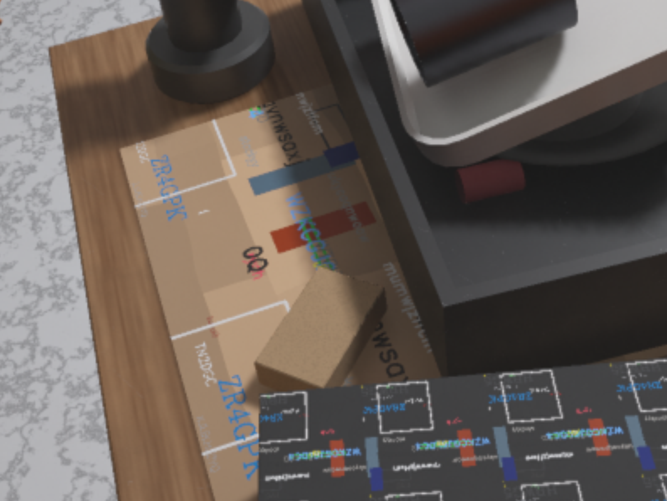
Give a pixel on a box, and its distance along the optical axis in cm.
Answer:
(321, 333), 55.1 cm

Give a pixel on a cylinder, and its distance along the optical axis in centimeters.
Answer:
(489,180), 61.5 centimeters

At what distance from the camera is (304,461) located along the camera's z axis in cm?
44.3

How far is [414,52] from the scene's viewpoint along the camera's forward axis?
0.648 m

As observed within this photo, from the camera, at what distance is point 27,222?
1858 millimetres

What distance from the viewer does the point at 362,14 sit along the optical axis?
78.1 centimetres

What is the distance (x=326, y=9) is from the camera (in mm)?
665

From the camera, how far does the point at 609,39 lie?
61.0 centimetres

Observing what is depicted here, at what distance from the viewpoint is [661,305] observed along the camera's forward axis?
52.1cm
